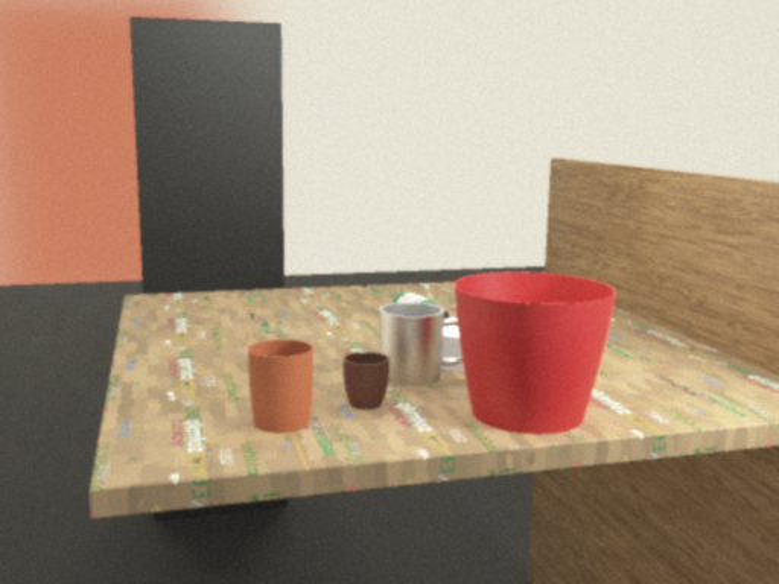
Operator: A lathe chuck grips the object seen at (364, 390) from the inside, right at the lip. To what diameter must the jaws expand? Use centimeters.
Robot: 4.8
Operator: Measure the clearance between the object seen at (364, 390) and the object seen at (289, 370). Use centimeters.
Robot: 4.8
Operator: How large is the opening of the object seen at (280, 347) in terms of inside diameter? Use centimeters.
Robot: 6.7
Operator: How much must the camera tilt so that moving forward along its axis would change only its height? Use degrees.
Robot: 78
